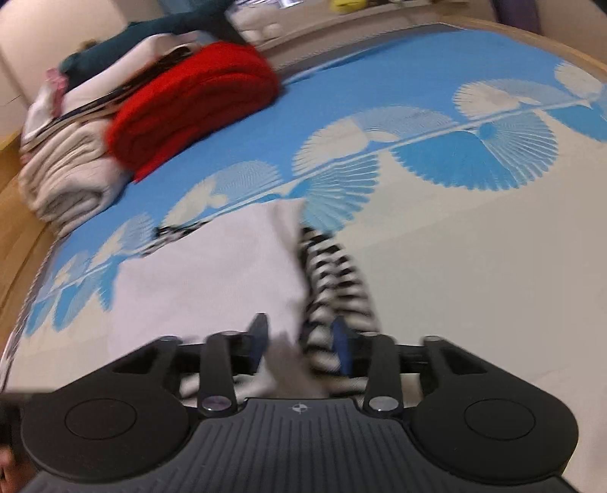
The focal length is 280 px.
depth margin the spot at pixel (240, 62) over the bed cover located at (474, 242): 0.417 metres
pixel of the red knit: (193, 102)
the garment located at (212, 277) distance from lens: 0.245 metres
